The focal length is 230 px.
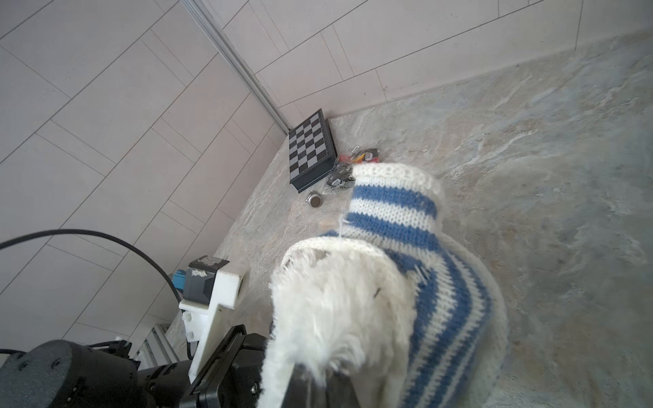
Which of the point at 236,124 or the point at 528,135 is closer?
the point at 528,135

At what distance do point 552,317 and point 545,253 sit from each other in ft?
0.209

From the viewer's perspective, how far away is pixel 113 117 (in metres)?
0.558

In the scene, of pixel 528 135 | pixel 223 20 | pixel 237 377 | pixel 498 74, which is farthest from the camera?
pixel 223 20

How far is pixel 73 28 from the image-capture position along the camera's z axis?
1.648 feet

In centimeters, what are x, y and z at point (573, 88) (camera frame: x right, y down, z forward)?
(37.0, -17.6, 33.0)

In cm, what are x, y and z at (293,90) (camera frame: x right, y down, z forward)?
(-6.7, -38.5, 73.3)

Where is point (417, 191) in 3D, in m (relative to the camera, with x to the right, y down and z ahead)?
(0.050, -0.012, 0.110)

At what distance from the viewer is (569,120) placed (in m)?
0.309

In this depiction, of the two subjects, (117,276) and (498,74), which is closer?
(498,74)

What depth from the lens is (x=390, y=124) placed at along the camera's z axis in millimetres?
521

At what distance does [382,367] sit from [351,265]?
1.39 inches

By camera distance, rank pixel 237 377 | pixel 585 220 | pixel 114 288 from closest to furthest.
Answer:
pixel 237 377, pixel 585 220, pixel 114 288

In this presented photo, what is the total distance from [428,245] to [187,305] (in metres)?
0.185

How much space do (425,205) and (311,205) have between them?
39.9 cm

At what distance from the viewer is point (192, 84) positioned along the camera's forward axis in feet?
2.184

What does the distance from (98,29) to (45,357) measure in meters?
0.693

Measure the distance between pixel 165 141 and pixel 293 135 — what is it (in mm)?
354

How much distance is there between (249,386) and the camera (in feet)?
0.624

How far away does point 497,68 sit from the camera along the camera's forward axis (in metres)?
0.438

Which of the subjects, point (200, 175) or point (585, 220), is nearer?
point (585, 220)

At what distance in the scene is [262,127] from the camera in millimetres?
828

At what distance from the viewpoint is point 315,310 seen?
0.275ft
